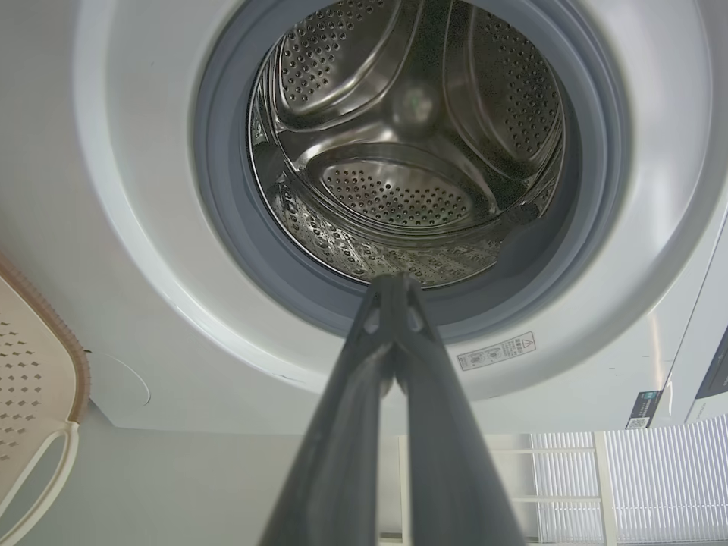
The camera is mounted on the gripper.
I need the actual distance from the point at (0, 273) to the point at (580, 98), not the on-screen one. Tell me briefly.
They're about 49.7cm apart.
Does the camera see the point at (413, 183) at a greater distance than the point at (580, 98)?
Yes.
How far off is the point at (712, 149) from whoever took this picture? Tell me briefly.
It's about 24.0cm away.
